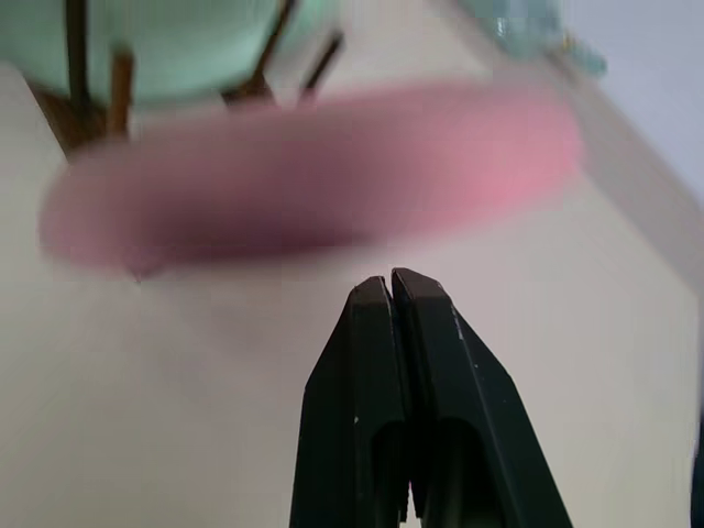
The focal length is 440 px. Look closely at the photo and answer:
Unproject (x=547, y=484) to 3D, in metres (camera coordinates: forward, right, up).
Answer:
(0.056, 0.026, -0.029)

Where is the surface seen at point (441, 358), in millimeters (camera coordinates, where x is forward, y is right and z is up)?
(65, 14, -14)

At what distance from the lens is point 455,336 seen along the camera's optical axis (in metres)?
0.069

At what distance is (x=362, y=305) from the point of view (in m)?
0.077

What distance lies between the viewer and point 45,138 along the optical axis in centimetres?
22.2

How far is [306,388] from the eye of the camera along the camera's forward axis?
0.067 metres

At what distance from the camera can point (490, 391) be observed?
6.4 centimetres

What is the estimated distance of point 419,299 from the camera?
7.5 centimetres

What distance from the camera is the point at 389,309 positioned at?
0.078 m

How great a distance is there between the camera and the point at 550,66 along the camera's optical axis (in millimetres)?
502

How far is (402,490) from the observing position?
6.3 cm

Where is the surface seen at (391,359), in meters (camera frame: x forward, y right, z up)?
(0.067, 0.007, -0.015)
